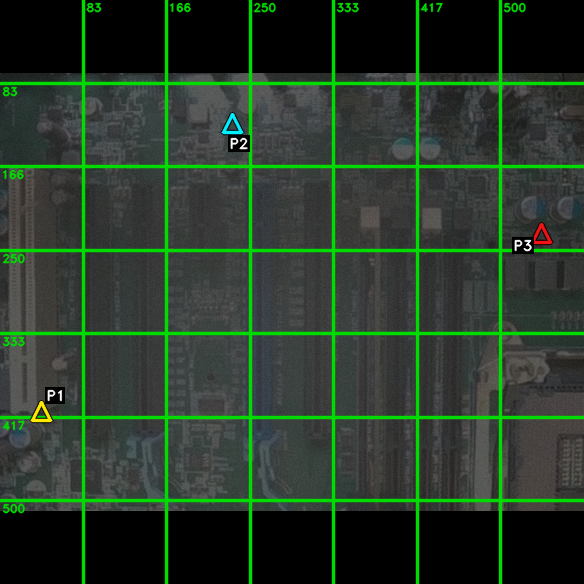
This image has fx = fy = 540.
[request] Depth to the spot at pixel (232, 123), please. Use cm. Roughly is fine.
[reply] 20
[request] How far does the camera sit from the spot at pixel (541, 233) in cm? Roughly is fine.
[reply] 19
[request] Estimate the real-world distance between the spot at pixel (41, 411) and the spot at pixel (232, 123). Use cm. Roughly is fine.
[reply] 12
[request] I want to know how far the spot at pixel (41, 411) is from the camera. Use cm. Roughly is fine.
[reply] 20
